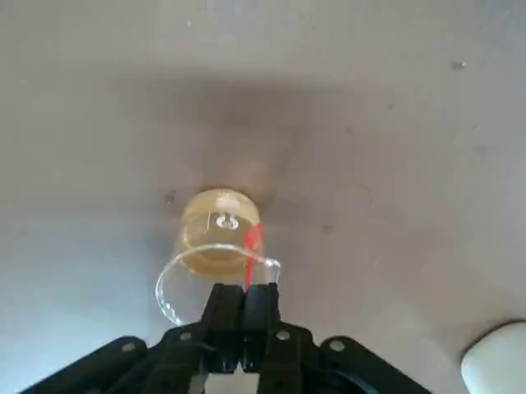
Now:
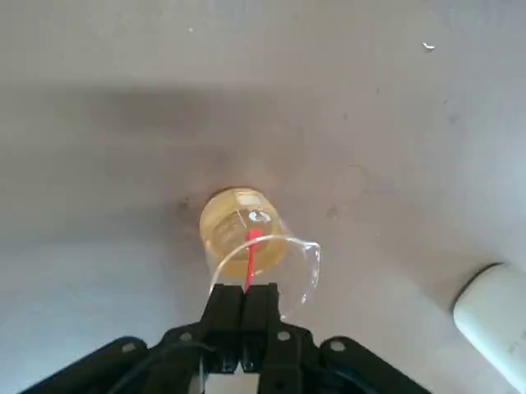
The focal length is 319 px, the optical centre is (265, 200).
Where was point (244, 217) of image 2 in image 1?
[212, 220]
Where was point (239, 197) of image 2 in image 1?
[219, 198]
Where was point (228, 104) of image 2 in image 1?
[222, 102]
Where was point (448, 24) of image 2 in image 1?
[487, 39]
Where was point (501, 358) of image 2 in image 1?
out of view
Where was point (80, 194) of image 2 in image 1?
[72, 171]
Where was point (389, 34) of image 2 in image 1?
[411, 45]
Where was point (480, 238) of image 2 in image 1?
[504, 288]
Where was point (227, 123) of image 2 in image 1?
[219, 121]
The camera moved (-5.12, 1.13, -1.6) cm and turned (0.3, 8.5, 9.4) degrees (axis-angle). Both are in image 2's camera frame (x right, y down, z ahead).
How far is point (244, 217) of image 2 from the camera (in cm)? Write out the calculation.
Match in image 1: (212, 220)
Lens distortion: small
Without the rotation = (212, 220) rotated by (-0.3, -8.5, -9.4) degrees = (166, 235)
Shift in x = 166 - 244 = -78 px
Pixels from centre = 166 - 265 = -99 px
Depth = (focal length * move right - pixels from centre * move ahead) / shift = (319 * (-5.12) - (-99) * (-1.6)) / (-78) = (-1633.28 - 158.4) / (-78) = -1791.68 / (-78) = 23.0 cm
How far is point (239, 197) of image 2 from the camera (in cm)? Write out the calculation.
Match in image 1: (219, 198)
Lens distortion: small
Without the rotation = (219, 198) rotated by (-0.3, -8.5, -9.4) degrees = (170, 211)
Shift in x = 170 - 239 = -69 px
Pixels from centre = 170 - 265 = -95 px
Depth = (focal length * move right - pixels from centre * move ahead) / shift = (319 * (-5.12) - (-95) * (-1.6)) / (-69) = (-1633.28 - 152) / (-69) = -1785.28 / (-69) = 25.9 cm
